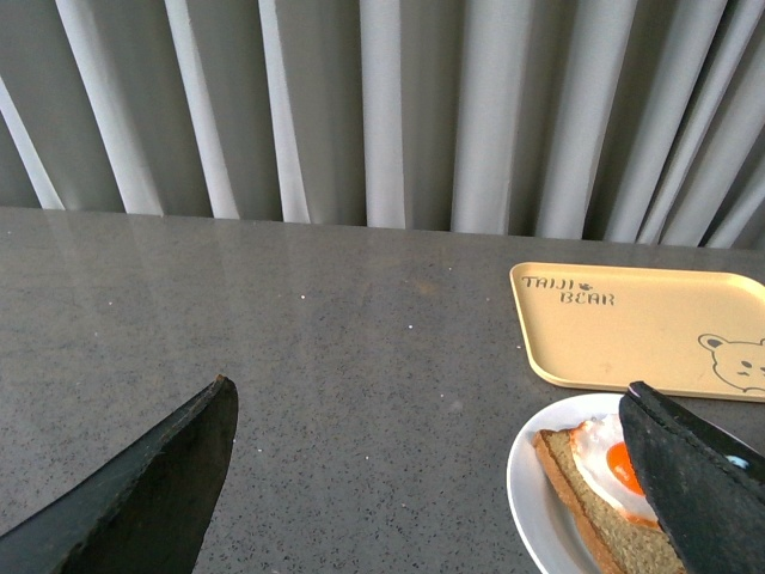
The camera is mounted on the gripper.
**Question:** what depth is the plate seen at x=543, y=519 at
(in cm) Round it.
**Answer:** 31

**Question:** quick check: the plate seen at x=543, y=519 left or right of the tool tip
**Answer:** right

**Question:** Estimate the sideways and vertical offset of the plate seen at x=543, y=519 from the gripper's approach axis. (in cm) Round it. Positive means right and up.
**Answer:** 10, -21

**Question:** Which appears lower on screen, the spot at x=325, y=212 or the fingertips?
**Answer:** the fingertips

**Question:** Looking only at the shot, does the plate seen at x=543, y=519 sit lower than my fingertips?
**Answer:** yes

